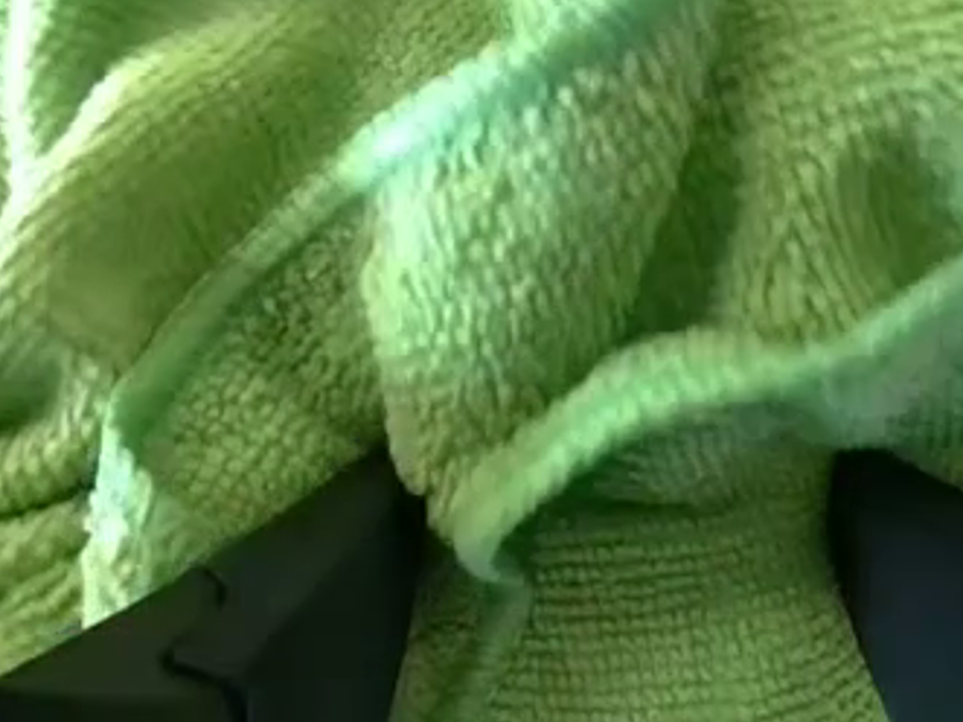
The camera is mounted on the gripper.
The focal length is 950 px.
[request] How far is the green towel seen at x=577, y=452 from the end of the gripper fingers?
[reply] Around 1.1 inches, I'd say.
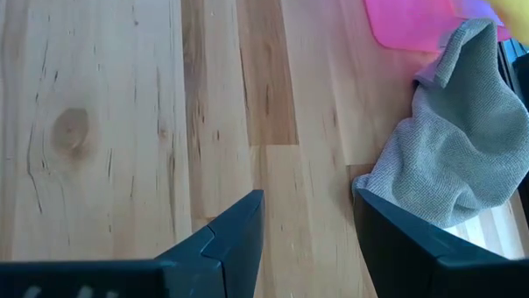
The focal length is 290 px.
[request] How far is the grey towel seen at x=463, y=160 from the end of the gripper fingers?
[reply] Around 9.2 inches, I'd say.
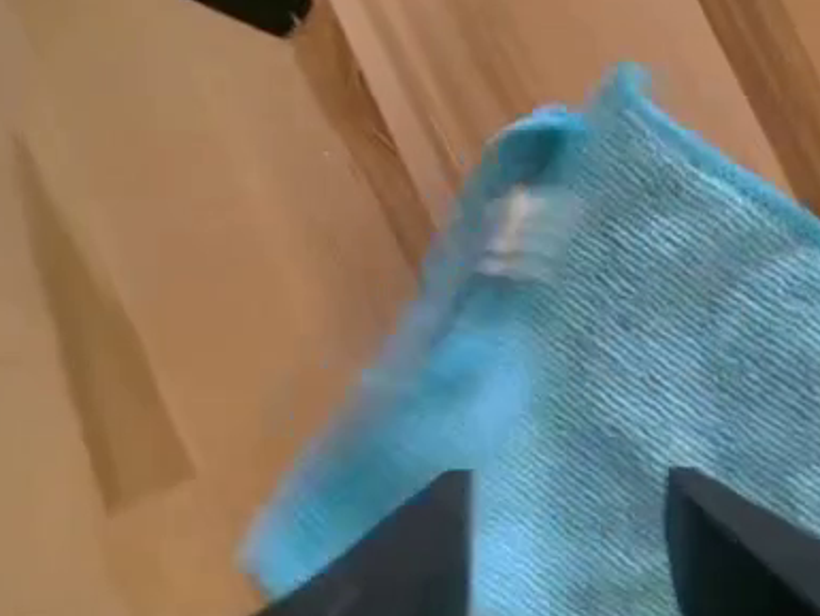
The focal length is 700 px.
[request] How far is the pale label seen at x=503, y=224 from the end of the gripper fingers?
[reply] Around 3.6 inches, I'd say.
